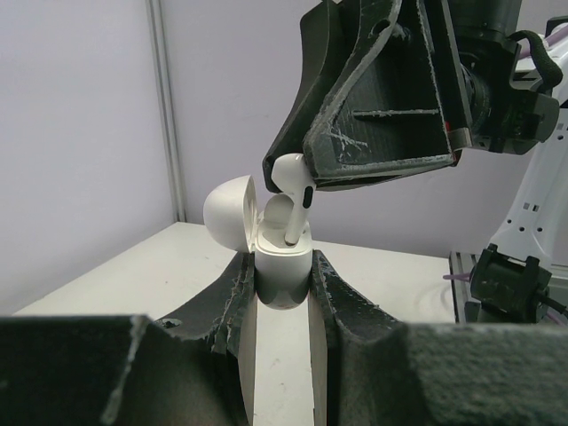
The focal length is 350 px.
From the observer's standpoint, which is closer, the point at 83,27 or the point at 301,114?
the point at 301,114

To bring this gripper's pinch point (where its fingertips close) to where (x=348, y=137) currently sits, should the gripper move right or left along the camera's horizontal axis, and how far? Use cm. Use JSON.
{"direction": "right", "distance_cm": 2.4}

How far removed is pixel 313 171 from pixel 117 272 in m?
0.70

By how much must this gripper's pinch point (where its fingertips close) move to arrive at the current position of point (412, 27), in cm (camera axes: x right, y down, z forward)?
(5.8, -10.5, 0.8)

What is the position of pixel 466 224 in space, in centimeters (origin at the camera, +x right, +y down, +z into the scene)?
(39.6, 1.7, 75.2)

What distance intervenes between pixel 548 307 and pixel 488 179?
0.34m

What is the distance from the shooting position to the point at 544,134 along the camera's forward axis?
0.849ft

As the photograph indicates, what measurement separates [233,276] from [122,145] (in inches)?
31.47

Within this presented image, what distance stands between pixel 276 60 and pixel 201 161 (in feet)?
1.08

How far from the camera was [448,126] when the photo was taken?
16.7 cm

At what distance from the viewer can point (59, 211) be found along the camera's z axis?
0.67 meters

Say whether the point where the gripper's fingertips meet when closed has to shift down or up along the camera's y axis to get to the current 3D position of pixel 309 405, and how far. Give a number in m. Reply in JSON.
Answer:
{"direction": "down", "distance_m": 0.206}

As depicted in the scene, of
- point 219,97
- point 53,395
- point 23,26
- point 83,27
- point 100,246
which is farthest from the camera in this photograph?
point 219,97

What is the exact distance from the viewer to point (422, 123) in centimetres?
15.4

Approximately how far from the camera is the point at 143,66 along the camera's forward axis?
835 millimetres

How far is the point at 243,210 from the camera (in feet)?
0.40

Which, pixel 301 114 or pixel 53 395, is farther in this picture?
pixel 301 114

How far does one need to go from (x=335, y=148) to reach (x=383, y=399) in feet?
0.31

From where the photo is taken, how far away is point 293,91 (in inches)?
31.35

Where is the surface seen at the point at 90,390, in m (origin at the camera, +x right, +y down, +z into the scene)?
(-0.017, 0.015, 0.030)

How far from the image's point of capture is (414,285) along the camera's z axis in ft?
2.13

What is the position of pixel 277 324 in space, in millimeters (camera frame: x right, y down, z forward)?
(-11, 171, 551)

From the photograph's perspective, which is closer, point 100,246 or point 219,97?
point 100,246

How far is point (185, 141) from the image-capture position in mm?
942

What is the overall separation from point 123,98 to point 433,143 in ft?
2.64

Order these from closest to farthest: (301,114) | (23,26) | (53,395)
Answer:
1. (53,395)
2. (301,114)
3. (23,26)

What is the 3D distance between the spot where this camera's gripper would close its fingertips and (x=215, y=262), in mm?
627
